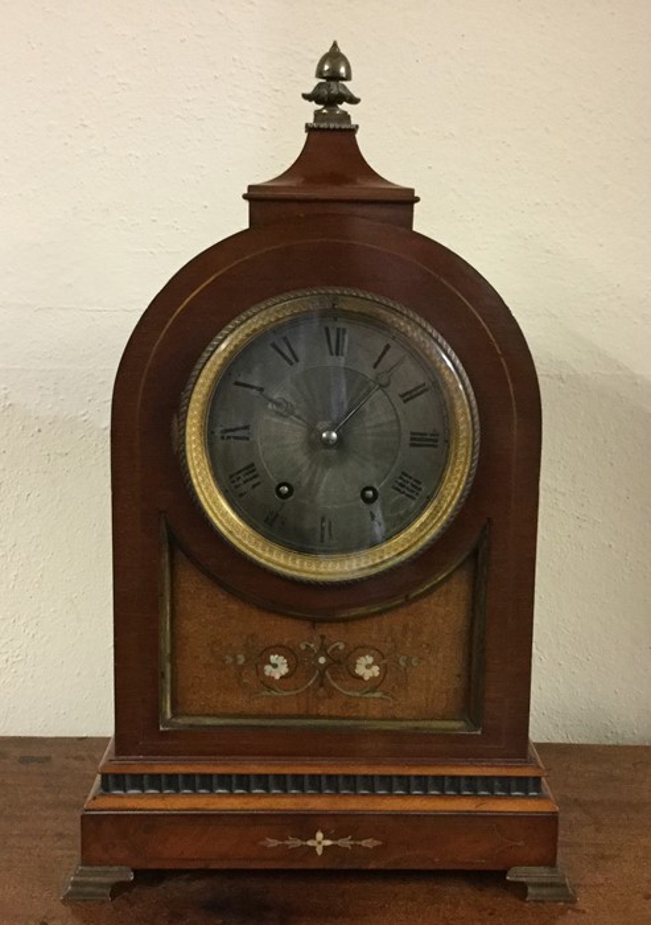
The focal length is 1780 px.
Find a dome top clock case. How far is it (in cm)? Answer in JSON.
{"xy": [326, 546], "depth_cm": 87.7}
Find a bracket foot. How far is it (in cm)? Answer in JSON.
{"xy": [95, 883], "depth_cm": 88.0}
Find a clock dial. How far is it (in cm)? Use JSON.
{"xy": [329, 435], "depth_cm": 86.4}
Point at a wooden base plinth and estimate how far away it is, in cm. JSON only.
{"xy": [318, 822], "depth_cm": 88.3}
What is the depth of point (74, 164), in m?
1.061
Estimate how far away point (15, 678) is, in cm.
111.3
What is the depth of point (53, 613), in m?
1.104
